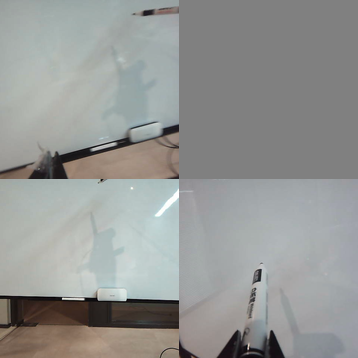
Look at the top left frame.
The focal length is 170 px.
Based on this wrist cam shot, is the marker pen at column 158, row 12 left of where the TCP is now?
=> Nope
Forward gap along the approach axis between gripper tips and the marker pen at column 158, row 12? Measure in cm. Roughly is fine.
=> 35 centimeters
